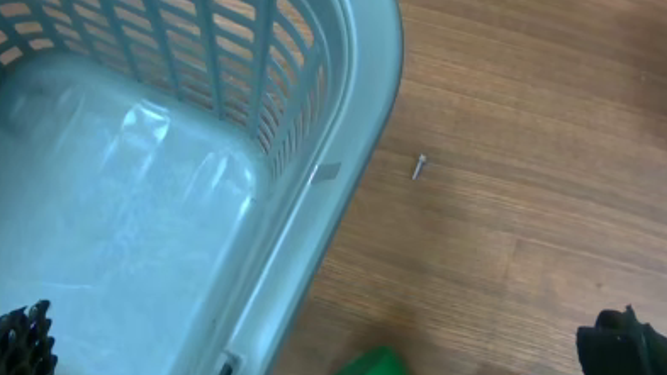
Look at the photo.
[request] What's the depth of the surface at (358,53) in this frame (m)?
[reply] 0.183 m
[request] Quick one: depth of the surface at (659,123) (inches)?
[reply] 19.6 in
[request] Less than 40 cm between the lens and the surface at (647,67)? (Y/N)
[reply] N
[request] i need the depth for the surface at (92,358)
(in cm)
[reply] 39.6 cm
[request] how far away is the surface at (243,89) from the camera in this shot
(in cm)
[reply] 34.4 cm
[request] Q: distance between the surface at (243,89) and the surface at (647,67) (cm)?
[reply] 38.4 cm
